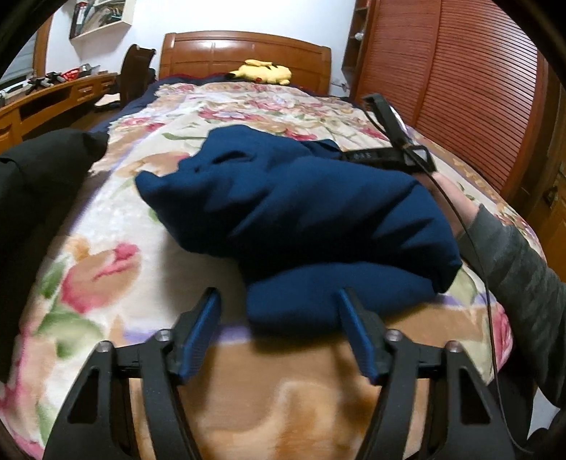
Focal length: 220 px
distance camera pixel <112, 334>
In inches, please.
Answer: About 3.8 inches.
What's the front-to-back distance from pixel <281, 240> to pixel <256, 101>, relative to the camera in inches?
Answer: About 29.9 inches.
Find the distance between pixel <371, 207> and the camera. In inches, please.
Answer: About 4.8 inches.
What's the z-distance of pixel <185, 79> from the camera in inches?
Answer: About 46.0 inches.
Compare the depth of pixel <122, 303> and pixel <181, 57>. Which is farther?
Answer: Pixel <181, 57>.
